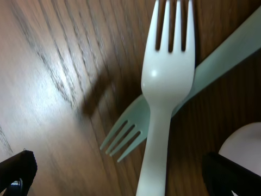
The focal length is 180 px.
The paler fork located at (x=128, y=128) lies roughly 3 cm from the fingertips.
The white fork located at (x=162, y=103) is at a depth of 10 cm.
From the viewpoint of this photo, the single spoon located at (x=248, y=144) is 11 cm away.
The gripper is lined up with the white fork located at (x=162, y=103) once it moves 3 cm right and 3 cm up.
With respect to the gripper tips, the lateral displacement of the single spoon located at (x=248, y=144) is 8 cm right.
